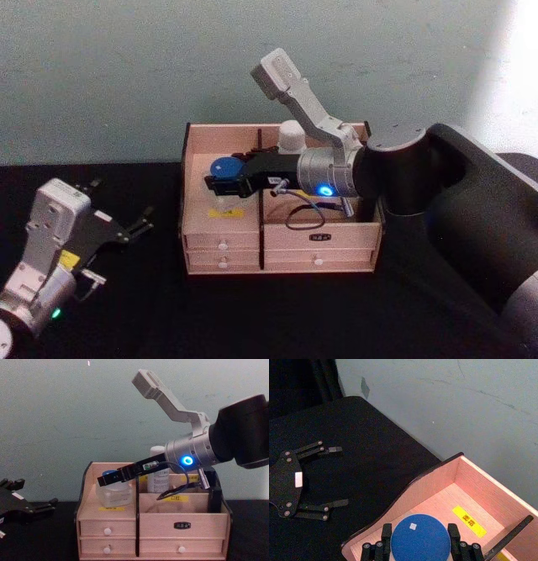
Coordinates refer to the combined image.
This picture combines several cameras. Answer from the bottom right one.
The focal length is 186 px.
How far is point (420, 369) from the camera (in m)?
0.36
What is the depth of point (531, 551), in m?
0.21
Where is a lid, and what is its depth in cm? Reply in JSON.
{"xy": [420, 539], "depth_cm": 15.4}
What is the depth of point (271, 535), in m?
0.32
